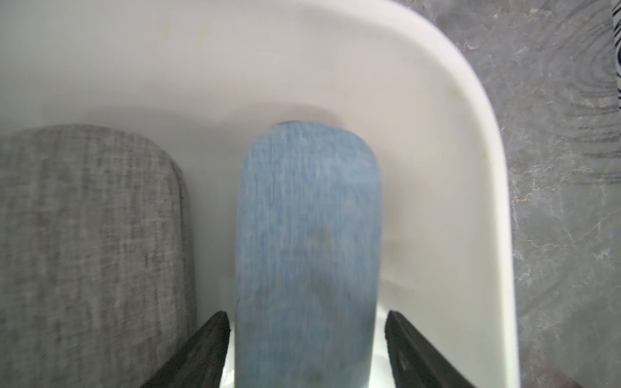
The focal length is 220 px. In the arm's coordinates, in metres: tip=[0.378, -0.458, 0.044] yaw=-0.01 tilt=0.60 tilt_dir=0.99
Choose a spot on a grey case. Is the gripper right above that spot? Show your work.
Grey case: pixel (90, 235)
Spot straight below the gripper: (308, 319)
Error right in the image ≈ -0.073 m
Error up in the image ≈ 0.038 m
Image right, in the arm's axes = (cos(yaw), sin(yaw)) = (cos(-0.01), sin(-0.01)) = (1.000, -0.010)
Image up, in the arm's axes = (-sin(yaw), cos(yaw)) = (0.010, 1.000)
Move = error right × image right + error up × image up = -0.073 × (1.000, -0.010) + 0.038 × (0.010, 1.000) = (-0.073, 0.039) m
Goal = tip + move = (0.378, -0.458) + (-0.073, 0.039) = (0.305, -0.419) m
Distance to move = √((-0.073)² + 0.039²) = 0.083 m
Lined up (within 0.02 m)? 0.083 ≥ 0.02, so no
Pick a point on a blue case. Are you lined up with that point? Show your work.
Blue case: pixel (308, 235)
Spot straight below the gripper: (308, 319)
Error right in the image ≈ -0.008 m
Error up in the image ≈ 0.037 m
Image right, in the arm's axes = (cos(yaw), sin(yaw)) = (cos(-0.01), sin(-0.01)) = (1.000, -0.010)
Image up, in the arm's axes = (-sin(yaw), cos(yaw)) = (0.010, 1.000)
Move = error right × image right + error up × image up = -0.008 × (1.000, -0.010) + 0.037 × (0.010, 1.000) = (-0.008, 0.037) m
Goal = tip + move = (0.378, -0.458) + (-0.008, 0.037) = (0.370, -0.421) m
Distance to move = √((-0.008)² + 0.037²) = 0.038 m
Lined up (within 0.02 m)? 0.038 ≥ 0.02, so no
